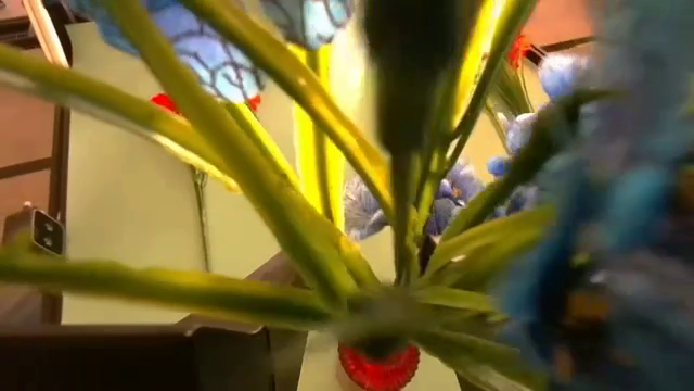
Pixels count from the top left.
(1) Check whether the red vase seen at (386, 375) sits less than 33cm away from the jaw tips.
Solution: yes
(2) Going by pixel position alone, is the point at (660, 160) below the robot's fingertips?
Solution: no
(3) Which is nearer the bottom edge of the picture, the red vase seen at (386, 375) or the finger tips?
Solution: the red vase seen at (386, 375)
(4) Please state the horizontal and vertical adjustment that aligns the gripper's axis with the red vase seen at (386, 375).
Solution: right 1.7cm; down 14.0cm
